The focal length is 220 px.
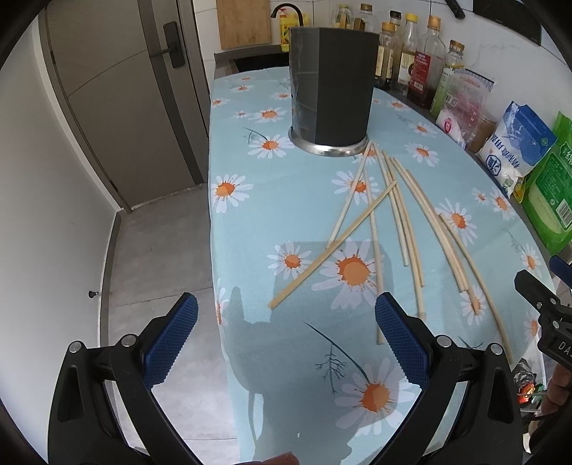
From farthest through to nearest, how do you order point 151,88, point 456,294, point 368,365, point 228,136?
1. point 151,88
2. point 228,136
3. point 456,294
4. point 368,365

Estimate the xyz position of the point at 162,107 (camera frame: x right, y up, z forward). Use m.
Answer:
(-0.699, 0.710, 0.963)

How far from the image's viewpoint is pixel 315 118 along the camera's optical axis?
239 millimetres

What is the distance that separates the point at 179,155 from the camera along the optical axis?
1259 millimetres

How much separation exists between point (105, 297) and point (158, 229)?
1.984 feet

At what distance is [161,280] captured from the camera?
1115mm

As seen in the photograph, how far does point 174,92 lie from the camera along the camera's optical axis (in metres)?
0.92

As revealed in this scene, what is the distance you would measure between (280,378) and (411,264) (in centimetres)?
14.6

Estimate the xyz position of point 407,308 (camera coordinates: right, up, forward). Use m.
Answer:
(0.100, -0.062, 0.153)

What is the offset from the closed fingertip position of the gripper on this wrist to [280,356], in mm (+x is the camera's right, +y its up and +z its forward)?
(-3, -54, 10)

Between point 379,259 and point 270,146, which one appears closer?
point 379,259

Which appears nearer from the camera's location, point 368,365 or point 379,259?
point 368,365

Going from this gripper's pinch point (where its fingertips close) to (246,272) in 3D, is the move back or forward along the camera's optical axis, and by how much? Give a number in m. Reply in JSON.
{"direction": "forward", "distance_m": 0.051}

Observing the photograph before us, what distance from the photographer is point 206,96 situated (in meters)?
1.00

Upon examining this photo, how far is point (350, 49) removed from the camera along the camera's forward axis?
0.16 m

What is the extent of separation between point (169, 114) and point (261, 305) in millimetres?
1303

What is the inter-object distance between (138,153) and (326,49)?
1420mm

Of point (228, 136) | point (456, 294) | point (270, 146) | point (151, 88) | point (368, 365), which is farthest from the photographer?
point (151, 88)

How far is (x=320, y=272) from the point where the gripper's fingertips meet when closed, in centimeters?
5.6

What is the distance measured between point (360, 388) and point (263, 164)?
0.25 meters

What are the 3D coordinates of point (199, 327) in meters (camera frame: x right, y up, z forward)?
(-0.426, -0.466, 0.961)

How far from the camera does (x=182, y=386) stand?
773mm

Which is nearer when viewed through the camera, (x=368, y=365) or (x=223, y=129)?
(x=368, y=365)

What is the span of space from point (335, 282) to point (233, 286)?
0.08 m

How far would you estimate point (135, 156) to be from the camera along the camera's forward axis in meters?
1.13

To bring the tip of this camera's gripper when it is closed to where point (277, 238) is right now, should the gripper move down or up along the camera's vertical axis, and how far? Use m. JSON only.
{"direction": "up", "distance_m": 0.029}

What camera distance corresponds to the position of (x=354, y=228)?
0.20 metres
